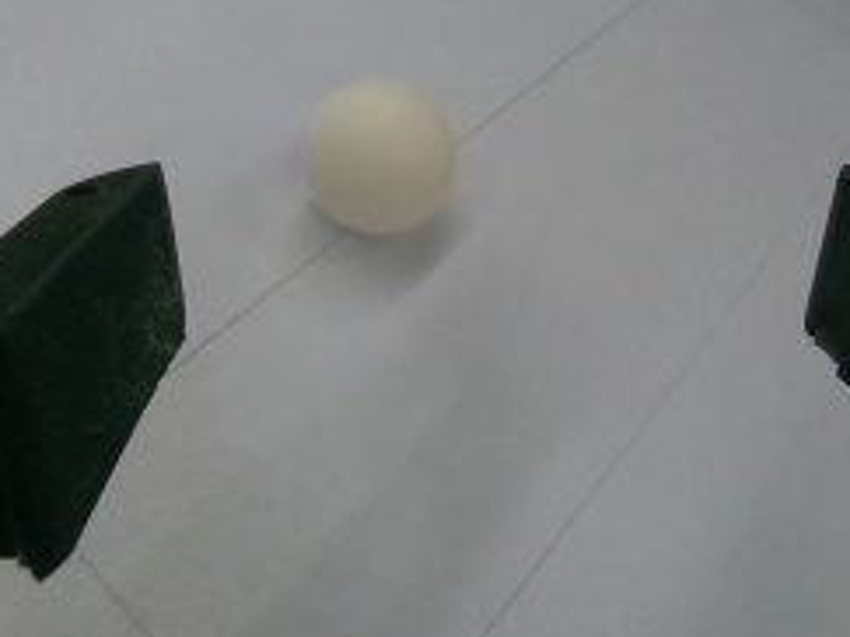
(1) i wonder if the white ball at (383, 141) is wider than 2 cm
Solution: Yes.
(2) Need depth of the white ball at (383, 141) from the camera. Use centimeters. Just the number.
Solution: 18.1
